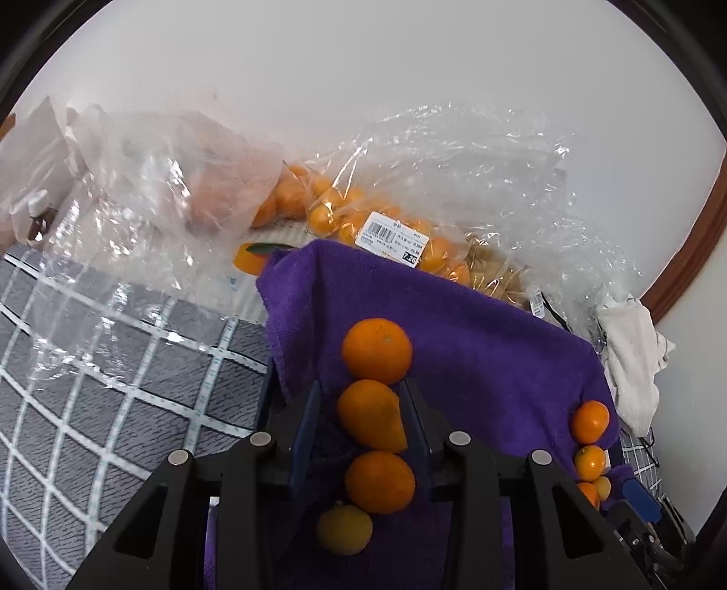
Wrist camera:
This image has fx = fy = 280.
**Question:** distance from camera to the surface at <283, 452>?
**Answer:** From where the picture was taken, the surface at <283, 452> is about 71 mm away.

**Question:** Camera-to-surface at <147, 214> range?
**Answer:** Relative to the camera, the surface at <147, 214> sits at a depth of 138 mm.

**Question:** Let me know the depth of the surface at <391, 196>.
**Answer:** From the viewpoint of this photo, the surface at <391, 196> is 252 mm away.

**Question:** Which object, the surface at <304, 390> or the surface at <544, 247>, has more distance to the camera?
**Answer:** Depth comparison of the surface at <304, 390> and the surface at <544, 247>: the farther is the surface at <544, 247>.

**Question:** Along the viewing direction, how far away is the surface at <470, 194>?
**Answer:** From the viewpoint of this photo, the surface at <470, 194> is 268 mm away.

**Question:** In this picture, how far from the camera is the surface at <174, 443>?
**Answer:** The z-distance from the camera to the surface at <174, 443> is 104 mm.

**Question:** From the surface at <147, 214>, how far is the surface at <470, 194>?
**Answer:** In the real scene, the surface at <147, 214> and the surface at <470, 194> are separated by 300 mm, point to point.

